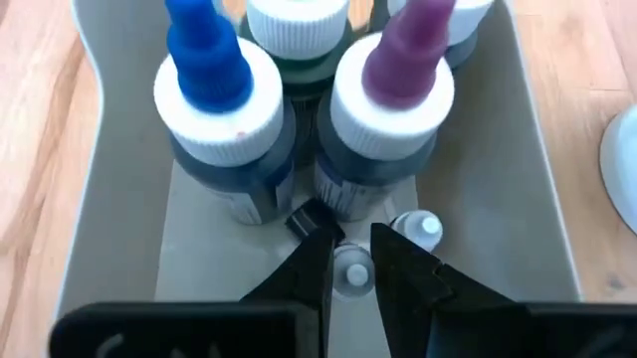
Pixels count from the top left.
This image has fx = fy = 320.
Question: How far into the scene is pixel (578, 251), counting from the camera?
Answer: 155 millimeters

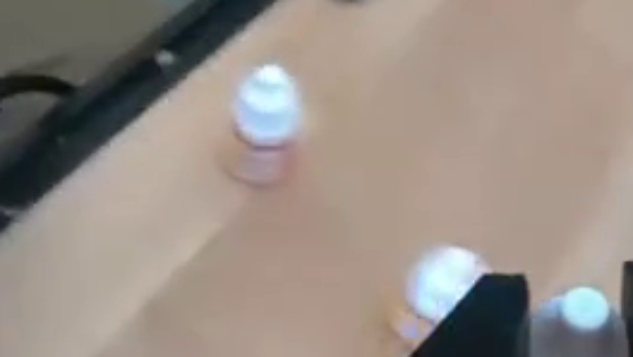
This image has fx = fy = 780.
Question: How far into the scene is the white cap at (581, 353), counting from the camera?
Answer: 94 millimeters

